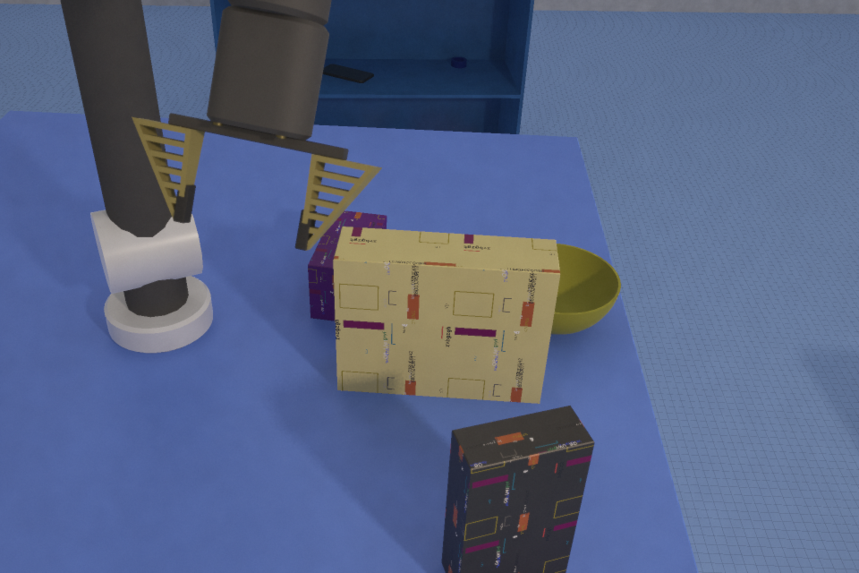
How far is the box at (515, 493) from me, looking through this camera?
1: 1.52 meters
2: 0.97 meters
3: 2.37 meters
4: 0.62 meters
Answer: 4: 0.62 meters
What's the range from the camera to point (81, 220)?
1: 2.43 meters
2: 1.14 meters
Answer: 2: 1.14 meters
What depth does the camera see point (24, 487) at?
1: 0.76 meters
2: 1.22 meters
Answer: 1: 0.76 meters
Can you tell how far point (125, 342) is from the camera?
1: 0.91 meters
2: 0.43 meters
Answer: 1: 0.91 meters
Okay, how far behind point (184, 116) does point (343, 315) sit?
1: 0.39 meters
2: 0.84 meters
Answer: 1: 0.39 meters
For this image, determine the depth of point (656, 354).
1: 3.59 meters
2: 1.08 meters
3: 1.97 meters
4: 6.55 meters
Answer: 3: 1.97 meters
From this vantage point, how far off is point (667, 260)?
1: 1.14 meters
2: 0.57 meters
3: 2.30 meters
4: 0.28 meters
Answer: 3: 2.30 meters
